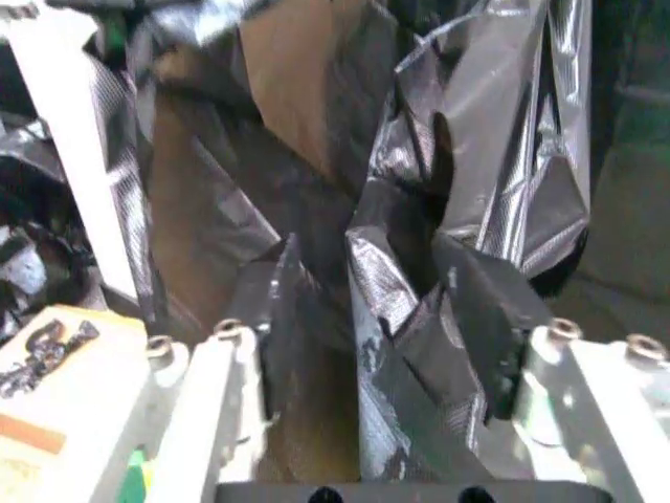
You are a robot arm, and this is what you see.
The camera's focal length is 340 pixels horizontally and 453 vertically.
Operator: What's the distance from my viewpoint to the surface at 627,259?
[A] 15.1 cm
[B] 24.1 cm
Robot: [B] 24.1 cm
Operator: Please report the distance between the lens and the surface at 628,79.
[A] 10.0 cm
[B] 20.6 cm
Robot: [B] 20.6 cm
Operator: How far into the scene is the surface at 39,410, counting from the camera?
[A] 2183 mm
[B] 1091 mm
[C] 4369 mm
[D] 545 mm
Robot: [D] 545 mm
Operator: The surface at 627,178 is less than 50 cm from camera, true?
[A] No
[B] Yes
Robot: [B] Yes
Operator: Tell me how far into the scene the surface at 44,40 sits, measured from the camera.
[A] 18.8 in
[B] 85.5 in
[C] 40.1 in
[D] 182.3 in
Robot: [A] 18.8 in
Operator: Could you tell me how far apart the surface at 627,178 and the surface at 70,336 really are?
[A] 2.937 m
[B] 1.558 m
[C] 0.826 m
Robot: [C] 0.826 m
